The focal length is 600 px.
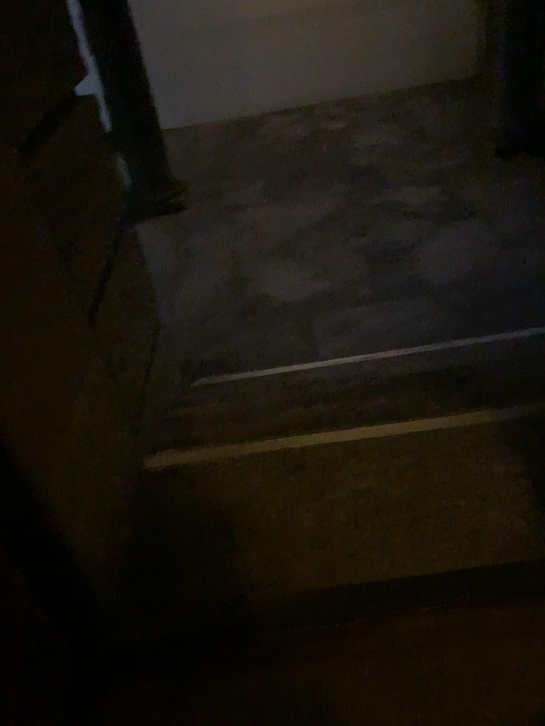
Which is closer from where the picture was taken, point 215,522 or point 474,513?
point 474,513

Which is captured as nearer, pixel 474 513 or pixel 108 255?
pixel 474 513

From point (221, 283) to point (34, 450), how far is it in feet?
11.2

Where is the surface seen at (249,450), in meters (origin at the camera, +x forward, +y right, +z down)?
(1.98, -0.07, 0.31)

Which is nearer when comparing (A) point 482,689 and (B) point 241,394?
(A) point 482,689

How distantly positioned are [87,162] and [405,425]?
140 centimetres

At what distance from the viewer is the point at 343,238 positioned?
4.91m

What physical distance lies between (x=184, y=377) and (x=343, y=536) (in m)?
1.92

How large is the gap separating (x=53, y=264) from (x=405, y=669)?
51.1 inches

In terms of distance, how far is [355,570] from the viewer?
1.55 m

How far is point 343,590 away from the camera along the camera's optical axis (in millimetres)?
1496

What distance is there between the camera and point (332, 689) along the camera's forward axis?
1.35 meters

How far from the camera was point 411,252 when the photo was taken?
4527 mm

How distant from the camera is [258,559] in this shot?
5.33 ft

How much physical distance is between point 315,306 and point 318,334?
0.36 meters

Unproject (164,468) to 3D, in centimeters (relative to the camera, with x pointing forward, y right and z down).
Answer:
(198, -35, 37)

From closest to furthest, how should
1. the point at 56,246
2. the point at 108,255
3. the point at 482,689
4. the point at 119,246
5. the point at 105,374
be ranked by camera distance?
the point at 482,689
the point at 56,246
the point at 105,374
the point at 108,255
the point at 119,246

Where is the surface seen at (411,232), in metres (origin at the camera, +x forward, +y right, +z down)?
(4.80, 1.12, -0.98)

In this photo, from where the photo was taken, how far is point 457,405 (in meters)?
2.16

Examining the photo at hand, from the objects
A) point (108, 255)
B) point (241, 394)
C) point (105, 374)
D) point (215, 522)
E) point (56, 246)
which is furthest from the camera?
point (241, 394)

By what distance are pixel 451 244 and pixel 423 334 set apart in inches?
49.3

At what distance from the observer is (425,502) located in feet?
5.59

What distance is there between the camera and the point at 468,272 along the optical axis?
13.7 feet
